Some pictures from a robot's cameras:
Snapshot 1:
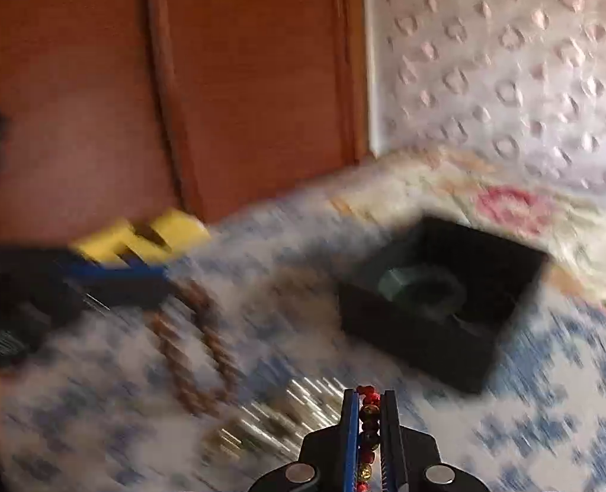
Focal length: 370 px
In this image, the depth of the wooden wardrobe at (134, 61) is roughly 77.1 cm.
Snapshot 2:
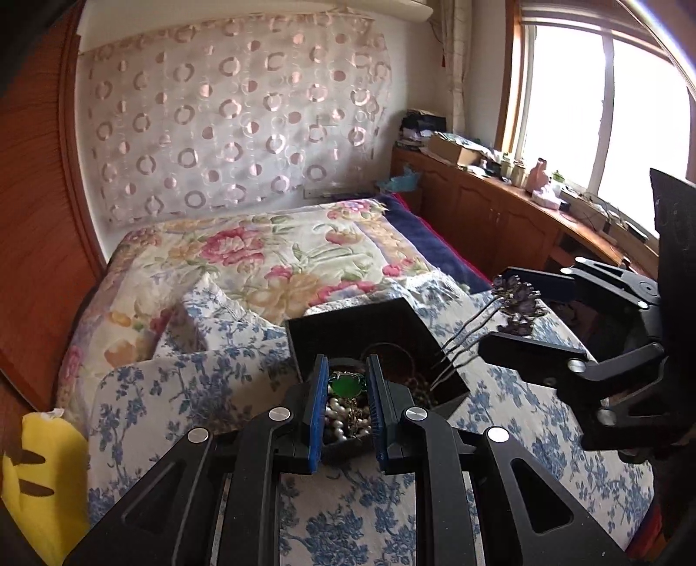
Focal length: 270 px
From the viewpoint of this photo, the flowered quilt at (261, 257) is 94.3 cm away.
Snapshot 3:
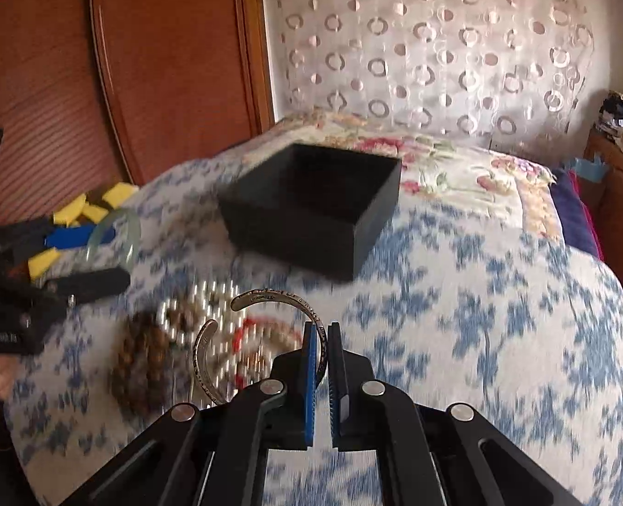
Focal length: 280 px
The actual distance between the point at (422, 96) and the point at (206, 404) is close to 208.7 cm.
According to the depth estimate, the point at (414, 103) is 171.3 cm from the camera.
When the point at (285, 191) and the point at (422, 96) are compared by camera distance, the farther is the point at (422, 96).
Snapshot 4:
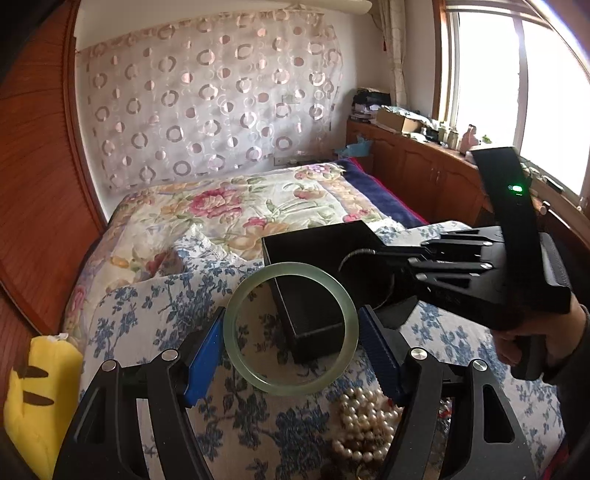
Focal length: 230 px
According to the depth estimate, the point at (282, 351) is 20.5 cm from the camera.
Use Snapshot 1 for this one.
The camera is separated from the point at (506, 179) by 119.6 cm.
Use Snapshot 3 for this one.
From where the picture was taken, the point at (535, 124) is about 132.8 cm away.
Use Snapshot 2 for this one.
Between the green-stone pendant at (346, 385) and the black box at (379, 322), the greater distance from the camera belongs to the black box.
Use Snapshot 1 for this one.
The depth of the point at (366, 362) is 25.8 cm.
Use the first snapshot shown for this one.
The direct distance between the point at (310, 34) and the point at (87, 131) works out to 78.1 cm.
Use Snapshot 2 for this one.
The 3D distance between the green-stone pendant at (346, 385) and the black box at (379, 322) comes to 16.6 cm.
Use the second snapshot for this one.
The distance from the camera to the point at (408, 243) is 110.7 cm.
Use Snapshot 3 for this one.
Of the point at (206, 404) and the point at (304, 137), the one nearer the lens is the point at (206, 404).
